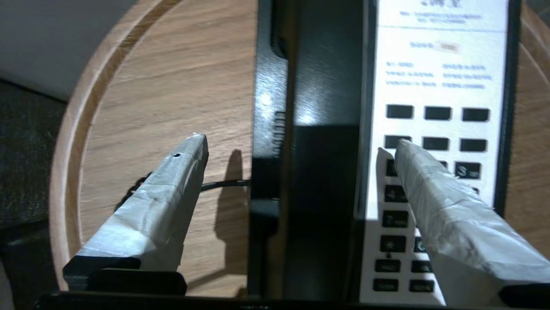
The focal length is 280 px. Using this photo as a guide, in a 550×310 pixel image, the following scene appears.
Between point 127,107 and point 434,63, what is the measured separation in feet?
0.704

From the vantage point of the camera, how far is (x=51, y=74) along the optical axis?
0.564 meters

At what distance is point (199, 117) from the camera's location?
216 mm

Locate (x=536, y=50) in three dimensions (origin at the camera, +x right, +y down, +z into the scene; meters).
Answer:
(0.204, -0.086, 0.218)

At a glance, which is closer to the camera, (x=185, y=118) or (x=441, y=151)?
(x=441, y=151)

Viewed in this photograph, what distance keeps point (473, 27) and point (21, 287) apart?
0.705 meters

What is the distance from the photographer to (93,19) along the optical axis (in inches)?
16.99

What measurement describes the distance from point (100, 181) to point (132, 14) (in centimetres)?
13.2

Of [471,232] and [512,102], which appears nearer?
[471,232]

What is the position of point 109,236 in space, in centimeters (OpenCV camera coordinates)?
(-3.7, 1.7, 6.1)

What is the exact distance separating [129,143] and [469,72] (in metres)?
0.234

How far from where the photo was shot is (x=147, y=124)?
0.214 m

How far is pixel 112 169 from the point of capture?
210 mm

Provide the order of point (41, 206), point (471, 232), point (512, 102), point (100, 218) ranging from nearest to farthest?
point (471, 232) → point (512, 102) → point (100, 218) → point (41, 206)

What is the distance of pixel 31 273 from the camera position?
498mm

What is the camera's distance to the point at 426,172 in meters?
0.085

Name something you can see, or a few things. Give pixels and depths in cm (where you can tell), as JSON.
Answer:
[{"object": "keys", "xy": [436, 144], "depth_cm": 16.0}, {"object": "phone handset", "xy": [326, 107]}, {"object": "round table", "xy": [142, 85], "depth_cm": 21.7}]

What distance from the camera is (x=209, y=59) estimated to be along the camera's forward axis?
8.67 inches
